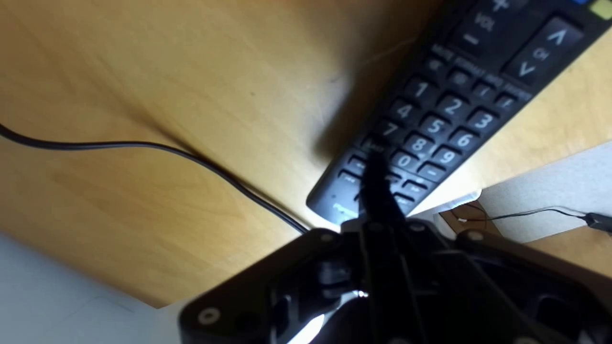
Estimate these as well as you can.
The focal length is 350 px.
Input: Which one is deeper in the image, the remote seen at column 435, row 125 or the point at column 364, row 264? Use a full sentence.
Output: When the point at column 364, row 264 and the remote seen at column 435, row 125 are compared by camera distance, the farther is the remote seen at column 435, row 125.
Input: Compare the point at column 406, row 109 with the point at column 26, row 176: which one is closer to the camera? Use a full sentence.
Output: Depth-wise, of the point at column 406, row 109 and the point at column 26, row 176, the nearer is the point at column 406, row 109.
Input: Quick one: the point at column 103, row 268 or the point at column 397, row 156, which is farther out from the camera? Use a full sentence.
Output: Between the point at column 103, row 268 and the point at column 397, row 156, the one that lies farther from the camera is the point at column 103, row 268.
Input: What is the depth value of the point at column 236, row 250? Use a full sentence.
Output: The point at column 236, row 250 appears at a camera distance of 26.1 cm.
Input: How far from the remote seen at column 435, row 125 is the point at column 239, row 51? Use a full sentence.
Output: From the point at column 239, row 51 to the remote seen at column 435, row 125 it is 8.8 cm.
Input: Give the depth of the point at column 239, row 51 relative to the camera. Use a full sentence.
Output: In camera coordinates, the point at column 239, row 51 has a depth of 15.2 cm.
